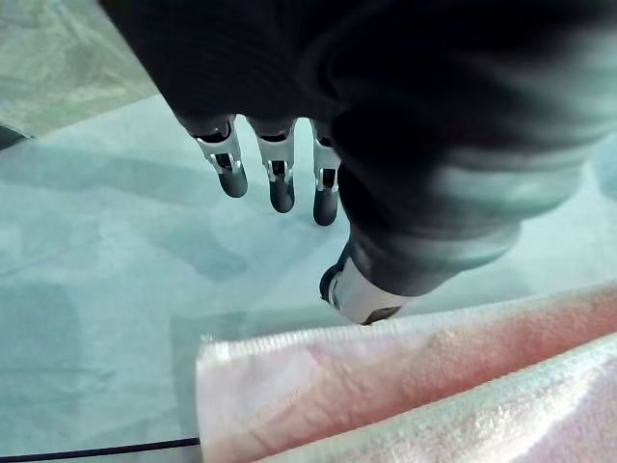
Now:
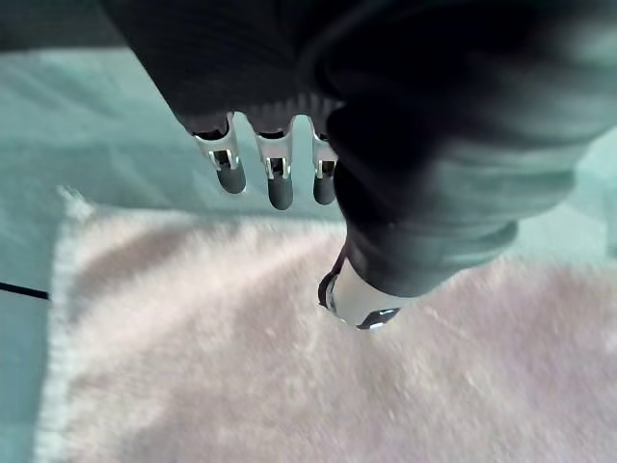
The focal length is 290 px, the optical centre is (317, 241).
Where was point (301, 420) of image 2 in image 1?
out of view
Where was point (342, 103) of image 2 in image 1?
on the gripper
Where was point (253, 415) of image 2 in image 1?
out of view
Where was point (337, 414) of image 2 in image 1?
out of view
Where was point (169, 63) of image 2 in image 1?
on the gripper
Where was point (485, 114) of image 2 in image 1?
on the gripper
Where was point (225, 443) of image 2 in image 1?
out of view
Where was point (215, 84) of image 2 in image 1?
on the gripper
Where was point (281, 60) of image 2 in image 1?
on the gripper
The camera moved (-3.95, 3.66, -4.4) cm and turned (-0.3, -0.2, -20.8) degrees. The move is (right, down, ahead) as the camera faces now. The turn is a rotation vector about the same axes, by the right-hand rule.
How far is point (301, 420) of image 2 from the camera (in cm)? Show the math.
Match in image 1: out of view, so can't triangulate
Depth: about 18.3 cm
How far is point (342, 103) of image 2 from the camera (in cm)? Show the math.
Match in image 1: it moves with the camera, so can't triangulate
Depth: about 6.3 cm
